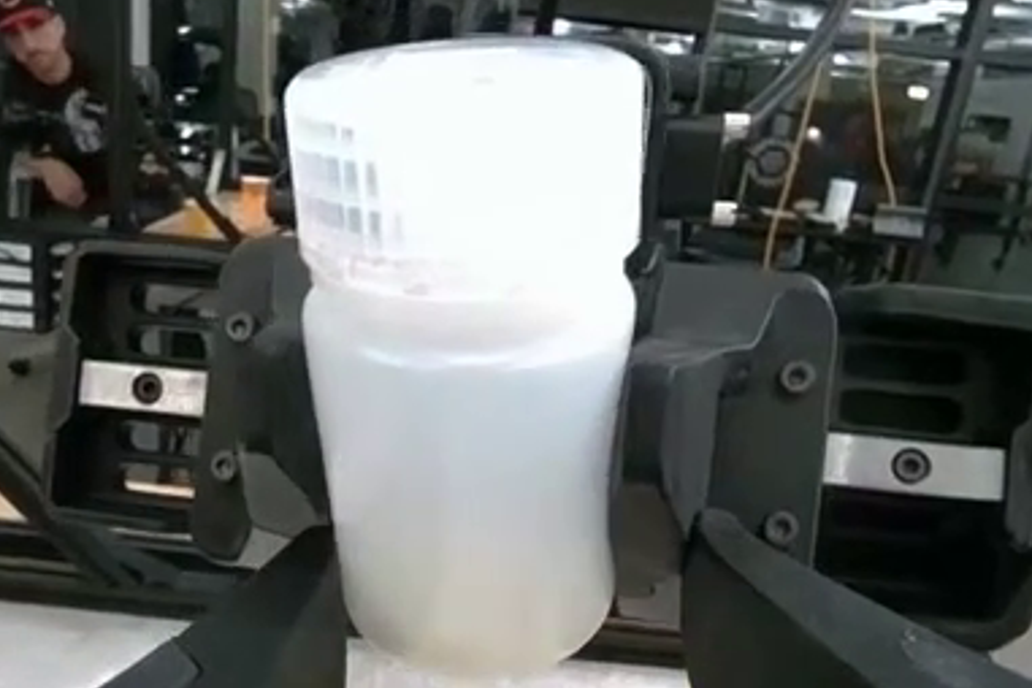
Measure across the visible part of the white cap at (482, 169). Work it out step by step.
True size ≈ 3.3 cm
Edge pixels: (293, 169), (640, 169)
Size in pixels = 640 - 293 = 347 px
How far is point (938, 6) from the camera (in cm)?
394.8
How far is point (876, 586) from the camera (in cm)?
15.6
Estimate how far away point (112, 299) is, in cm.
18.4
